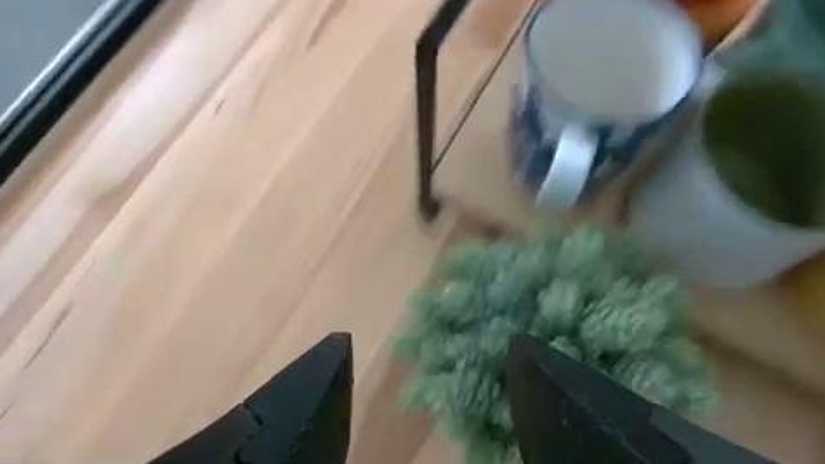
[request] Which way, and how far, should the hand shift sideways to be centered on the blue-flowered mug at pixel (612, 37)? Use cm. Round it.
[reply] Right by 11 centimeters.
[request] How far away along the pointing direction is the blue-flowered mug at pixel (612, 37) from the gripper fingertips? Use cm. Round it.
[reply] 21 centimeters.
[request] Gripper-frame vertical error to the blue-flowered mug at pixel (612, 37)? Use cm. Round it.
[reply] Up by 7 centimeters.
